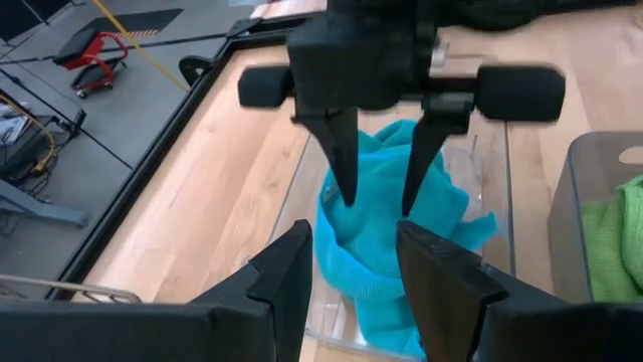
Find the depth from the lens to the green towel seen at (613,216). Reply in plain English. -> 0.217 m, roughly.
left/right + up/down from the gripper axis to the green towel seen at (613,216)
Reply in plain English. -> The sideways and vertical offset from the gripper's axis to the green towel seen at (613,216) is 0.184 m right and 0.039 m down.
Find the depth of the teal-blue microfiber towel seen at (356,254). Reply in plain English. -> 0.255 m, roughly.
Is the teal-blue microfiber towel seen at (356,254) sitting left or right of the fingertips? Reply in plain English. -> Right, judging by the image.
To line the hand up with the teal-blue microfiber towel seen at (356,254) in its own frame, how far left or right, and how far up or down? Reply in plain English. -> It's 0.014 m right and 0.084 m down in the gripper's frame.
